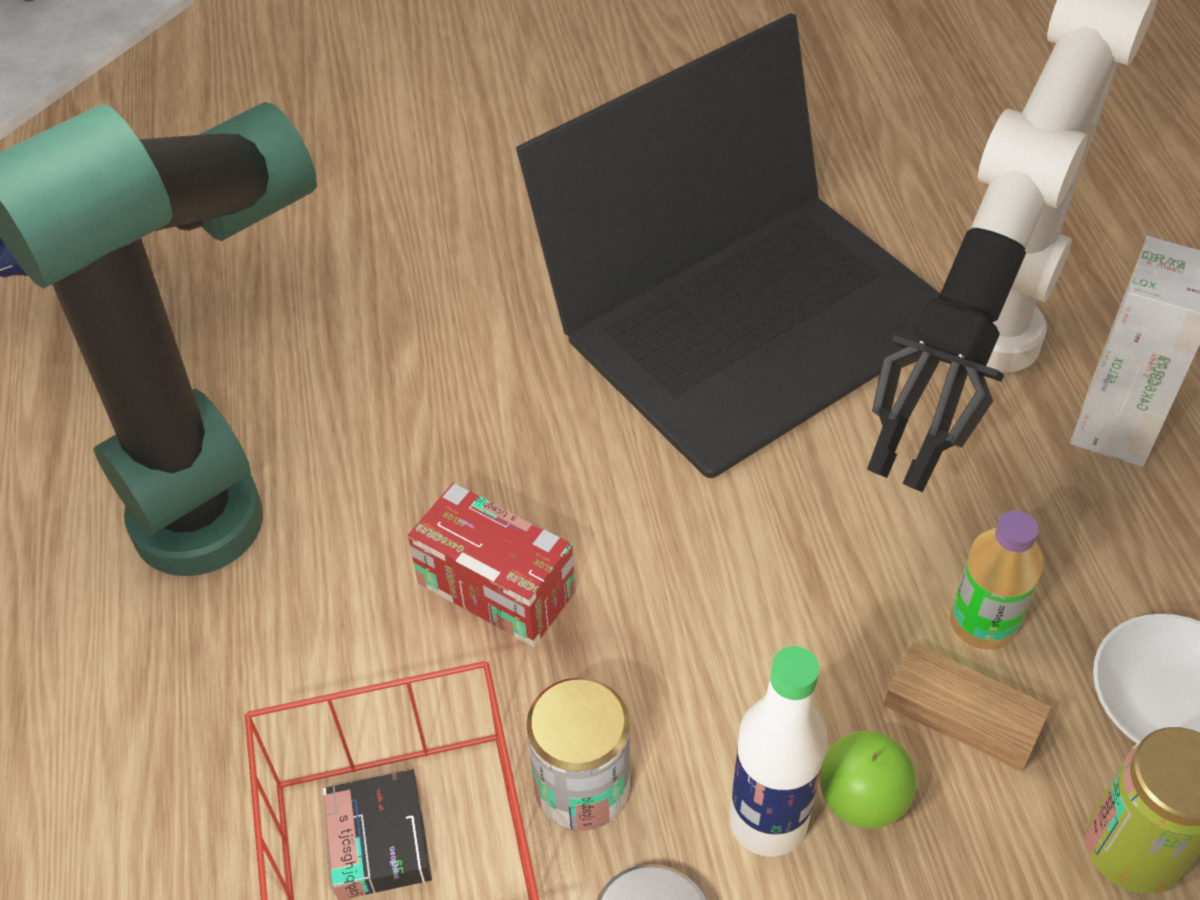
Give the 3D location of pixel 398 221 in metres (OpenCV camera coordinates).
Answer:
(-0.214, -0.243, 1.502)

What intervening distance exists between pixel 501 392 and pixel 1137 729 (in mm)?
631

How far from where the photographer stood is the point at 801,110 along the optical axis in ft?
4.701

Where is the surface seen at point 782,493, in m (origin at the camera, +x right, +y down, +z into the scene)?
(0.164, 0.039, 1.268)

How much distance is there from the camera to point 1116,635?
1.144 m

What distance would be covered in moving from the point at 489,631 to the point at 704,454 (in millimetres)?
258

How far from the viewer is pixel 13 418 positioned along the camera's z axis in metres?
1.341

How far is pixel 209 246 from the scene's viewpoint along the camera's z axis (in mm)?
1483

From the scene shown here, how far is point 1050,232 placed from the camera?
123.9 cm

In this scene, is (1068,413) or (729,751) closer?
(729,751)

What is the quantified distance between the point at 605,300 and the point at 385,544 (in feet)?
1.094

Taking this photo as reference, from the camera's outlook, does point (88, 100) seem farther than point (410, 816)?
Yes

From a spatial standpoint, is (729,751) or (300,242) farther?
(300,242)

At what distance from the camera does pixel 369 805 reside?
106.2 centimetres

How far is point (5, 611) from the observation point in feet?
3.957

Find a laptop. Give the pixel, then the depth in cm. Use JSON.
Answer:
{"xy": [714, 253], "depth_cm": 144.4}

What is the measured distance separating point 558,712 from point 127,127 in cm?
49.4

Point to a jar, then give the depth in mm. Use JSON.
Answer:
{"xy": [1150, 814], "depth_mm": 954}

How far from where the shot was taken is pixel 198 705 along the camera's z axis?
114.7cm
